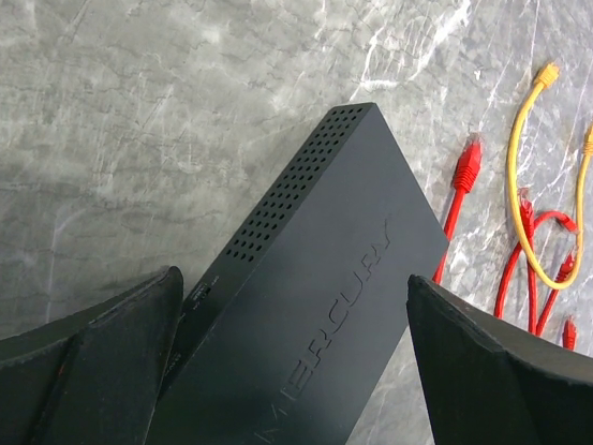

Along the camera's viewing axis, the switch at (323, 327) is 0.170 metres out.
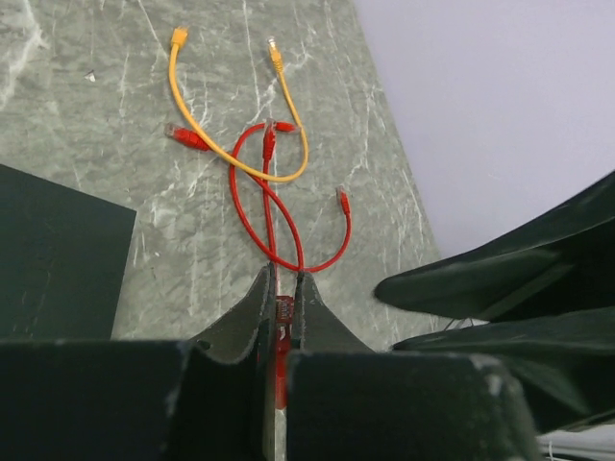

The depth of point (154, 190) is 0.329 metres.
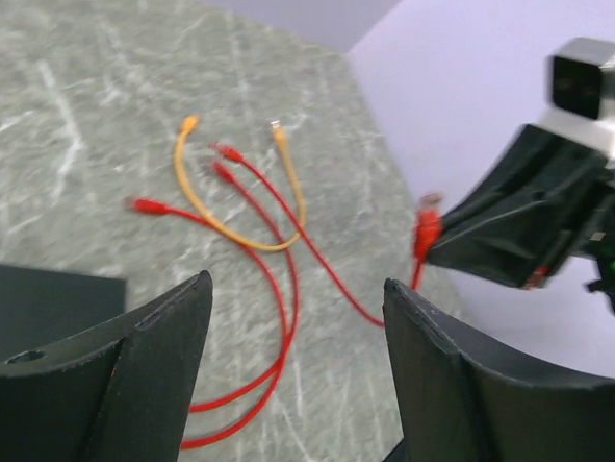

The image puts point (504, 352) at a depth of 0.080 metres.
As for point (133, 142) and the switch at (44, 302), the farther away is point (133, 142).
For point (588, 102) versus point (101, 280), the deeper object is point (101, 280).
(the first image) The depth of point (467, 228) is 0.295 metres.
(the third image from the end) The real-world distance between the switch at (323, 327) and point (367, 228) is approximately 0.046 metres.
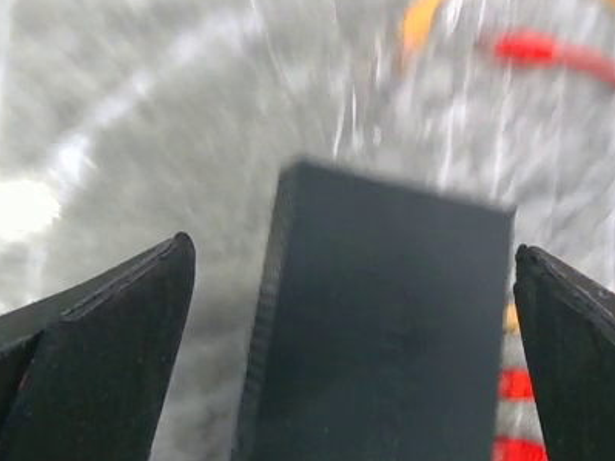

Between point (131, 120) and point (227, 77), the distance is 0.041 metres.
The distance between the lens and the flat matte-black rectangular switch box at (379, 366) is 0.227 metres.
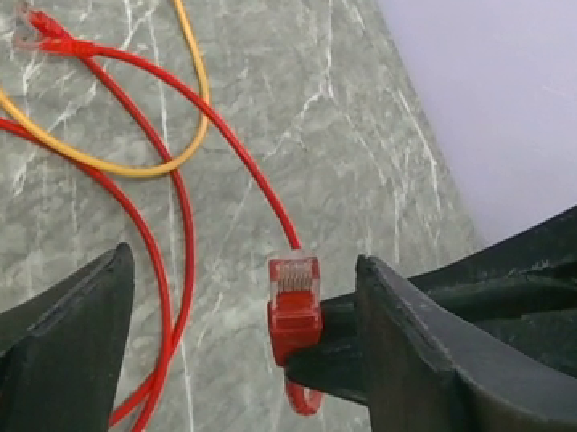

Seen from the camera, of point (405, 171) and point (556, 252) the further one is point (405, 171).
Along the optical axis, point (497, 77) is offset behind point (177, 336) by 0.320 metres.
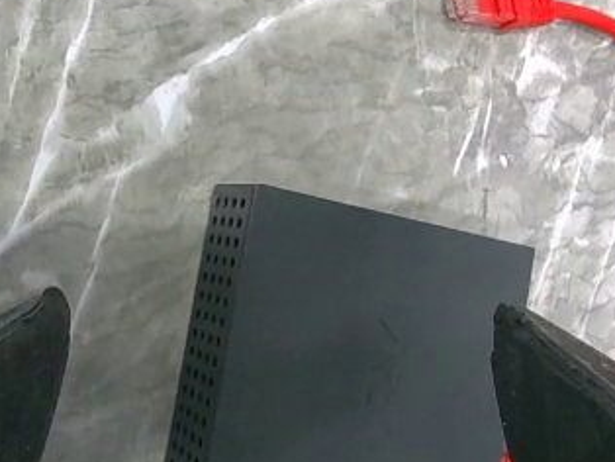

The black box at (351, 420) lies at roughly 0.205 metres from the camera.
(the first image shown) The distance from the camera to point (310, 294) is 0.164 metres.
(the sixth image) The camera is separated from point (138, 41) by 0.197 metres.
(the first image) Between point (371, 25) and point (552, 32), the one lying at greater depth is point (552, 32).
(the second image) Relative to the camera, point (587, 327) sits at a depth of 0.124 metres.
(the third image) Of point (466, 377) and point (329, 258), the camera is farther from point (329, 258).
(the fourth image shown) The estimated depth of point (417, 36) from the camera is 0.273 metres.
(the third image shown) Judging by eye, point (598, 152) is 0.246 metres from the camera.
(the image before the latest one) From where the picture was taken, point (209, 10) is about 0.537 metres away.
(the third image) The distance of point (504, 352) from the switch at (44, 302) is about 0.321 metres.
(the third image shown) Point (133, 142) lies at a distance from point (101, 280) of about 0.174 metres.
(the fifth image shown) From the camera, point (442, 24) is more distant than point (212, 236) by 0.289 metres.
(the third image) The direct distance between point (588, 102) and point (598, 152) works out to 0.036 metres.
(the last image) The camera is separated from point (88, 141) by 0.192 metres.
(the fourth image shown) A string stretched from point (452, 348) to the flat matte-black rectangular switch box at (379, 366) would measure 0.032 metres.
